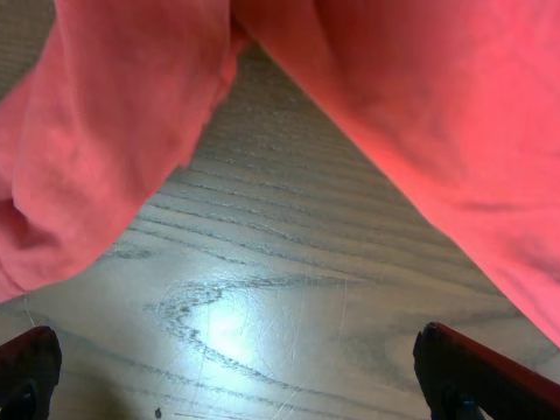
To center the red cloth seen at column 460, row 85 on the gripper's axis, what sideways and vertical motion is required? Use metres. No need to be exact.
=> Move the gripper 0.10 metres to the right and 0.05 metres up.
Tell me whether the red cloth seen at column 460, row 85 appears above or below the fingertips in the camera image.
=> In the camera image, the red cloth seen at column 460, row 85 is above the fingertips.
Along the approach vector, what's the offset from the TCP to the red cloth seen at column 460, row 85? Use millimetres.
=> 111 millimetres.
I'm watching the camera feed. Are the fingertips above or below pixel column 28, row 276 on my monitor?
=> In the image, the fingertips are below pixel column 28, row 276.
